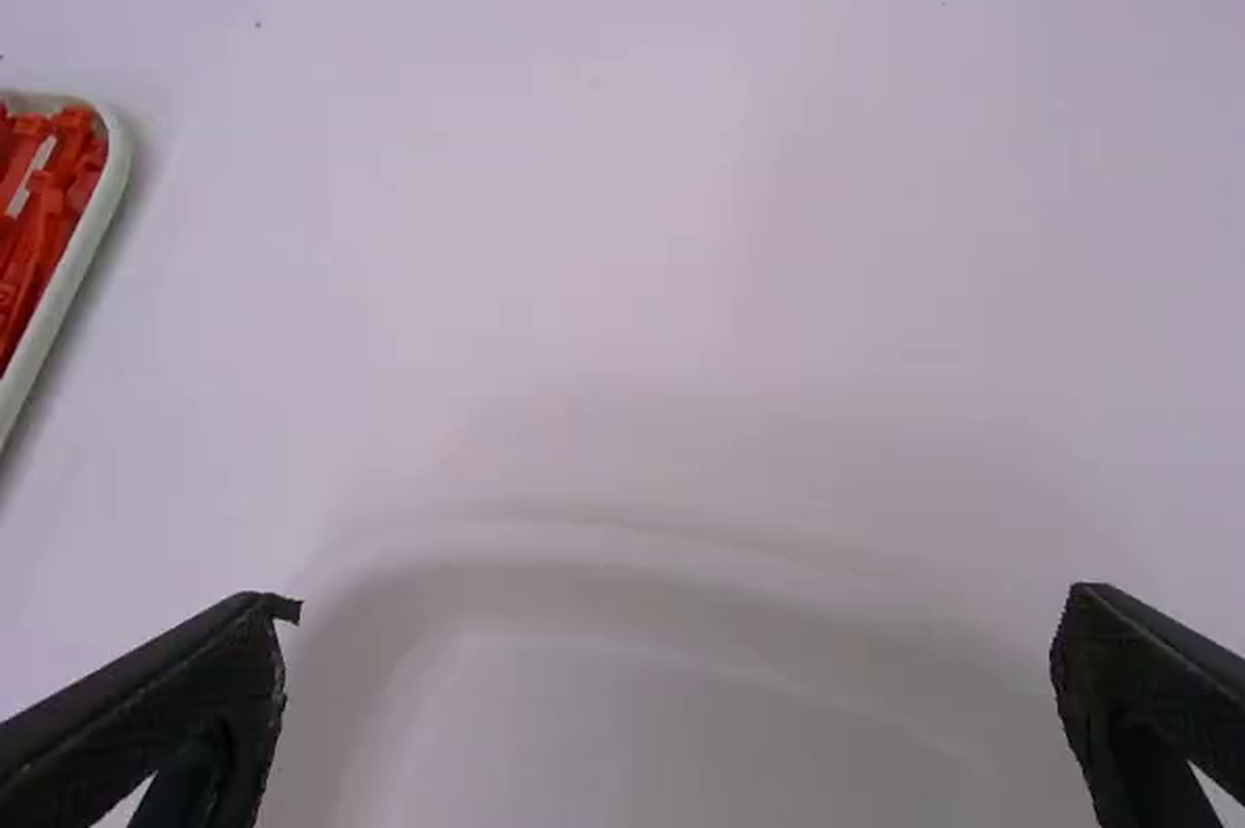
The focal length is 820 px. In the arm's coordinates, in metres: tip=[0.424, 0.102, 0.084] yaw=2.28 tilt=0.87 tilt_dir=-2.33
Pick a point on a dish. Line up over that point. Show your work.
Dish: pixel (667, 704)
Where the gripper would land: (735, 664)
Error right in the picture ≈ -0.017 m
Error up in the picture ≈ -0.009 m
Picture right, in the arm's axes = (cos(yaw), sin(yaw)) = (cos(2.28), sin(2.28)) = (-0.651, 0.759)
Picture up, in the arm's axes = (-sin(yaw), cos(yaw)) = (-0.759, -0.651)
Move = error right * picture right + error up * picture up = -0.017 * (-0.651, 0.759) + (-0.009) * (-0.759, -0.651) = (0.018, -0.007) m
Target = tip + move = (0.424, 0.102) + (0.018, -0.007) = (0.442, 0.095) m
Length of the move = sqrt(0.018^2 + (-0.007)^2) = 0.019 m
Lined up before moving (within 0.02 m)? 0.019 < 0.02, so yes
